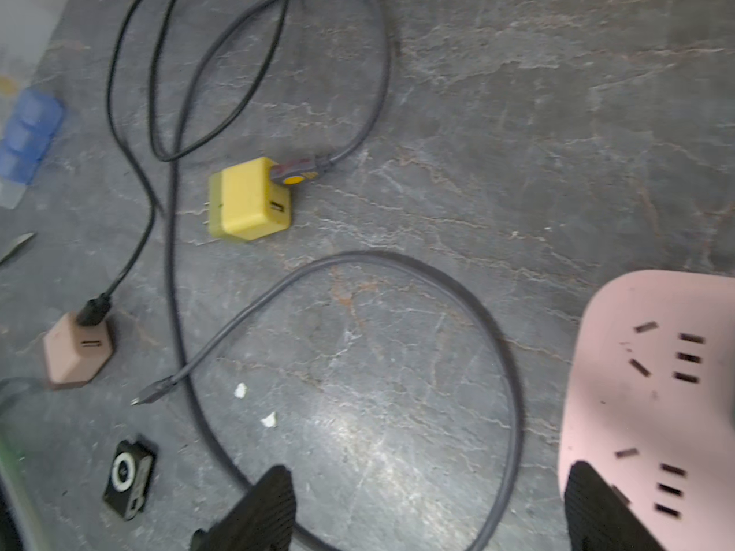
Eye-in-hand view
Q1. Which one's further back, the point at <608, 74> or the point at <474, 14>?
A. the point at <474, 14>
B. the point at <608, 74>
A1. A.

Q2. Does the gap between the lens and the point at <259, 120> exceed 600 millimetres?
A. Yes
B. No
A2. B.

Q3. which is deeper the point at <358, 251> or the point at <543, 104>
A. the point at <358, 251>
B. the point at <543, 104>
A3. A.

Q4. Is it the case that the point at <489, 409> lies farther from the camera than the point at <48, 93>?
A. Yes
B. No
A4. B.

